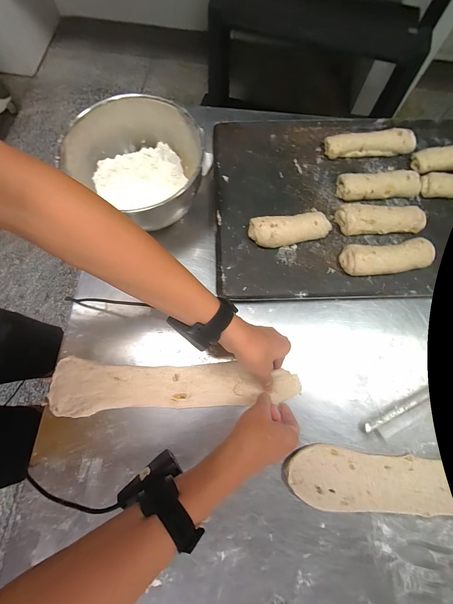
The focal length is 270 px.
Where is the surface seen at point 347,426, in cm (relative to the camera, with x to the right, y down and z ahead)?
(19.0, 19.6, 42.1)

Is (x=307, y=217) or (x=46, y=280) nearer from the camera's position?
(x=307, y=217)

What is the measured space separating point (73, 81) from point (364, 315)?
1.902 metres

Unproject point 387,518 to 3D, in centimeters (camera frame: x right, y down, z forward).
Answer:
(23.2, 31.1, 38.4)

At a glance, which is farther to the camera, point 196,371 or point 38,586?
point 196,371

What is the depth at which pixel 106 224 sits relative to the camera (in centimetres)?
23.2

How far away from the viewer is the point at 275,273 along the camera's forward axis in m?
0.483

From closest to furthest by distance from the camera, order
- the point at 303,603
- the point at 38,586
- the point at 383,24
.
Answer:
the point at 38,586
the point at 303,603
the point at 383,24

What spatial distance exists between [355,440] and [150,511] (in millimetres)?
317

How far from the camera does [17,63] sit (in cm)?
144.2

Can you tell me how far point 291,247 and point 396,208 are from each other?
20.9 cm

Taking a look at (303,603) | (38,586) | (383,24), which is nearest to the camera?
(38,586)

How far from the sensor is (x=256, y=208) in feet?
1.708

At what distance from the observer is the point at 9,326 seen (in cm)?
52.8

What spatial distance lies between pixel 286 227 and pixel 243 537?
1.570 ft

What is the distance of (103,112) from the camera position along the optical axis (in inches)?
17.21

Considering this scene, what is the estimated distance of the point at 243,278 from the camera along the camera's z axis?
1.574 feet

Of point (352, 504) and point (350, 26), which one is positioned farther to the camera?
point (350, 26)

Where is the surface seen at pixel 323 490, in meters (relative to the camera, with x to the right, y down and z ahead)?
(0.141, 0.272, 0.387)

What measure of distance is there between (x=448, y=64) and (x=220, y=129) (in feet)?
5.928

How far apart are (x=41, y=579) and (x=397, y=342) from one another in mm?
521

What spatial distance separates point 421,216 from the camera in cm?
49.0

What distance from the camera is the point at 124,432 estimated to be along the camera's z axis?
1.339 feet
